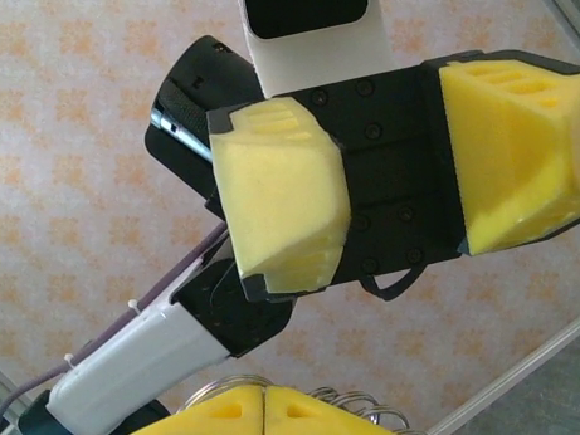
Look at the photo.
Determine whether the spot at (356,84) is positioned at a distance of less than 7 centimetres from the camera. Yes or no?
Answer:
no
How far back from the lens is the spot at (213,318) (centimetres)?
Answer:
33.2 centimetres
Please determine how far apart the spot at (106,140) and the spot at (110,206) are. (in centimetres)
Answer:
9.9 centimetres
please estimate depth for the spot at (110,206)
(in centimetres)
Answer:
72.9 centimetres
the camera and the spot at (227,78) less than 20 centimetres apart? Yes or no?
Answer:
no
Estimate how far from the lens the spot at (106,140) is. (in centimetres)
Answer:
71.1 centimetres
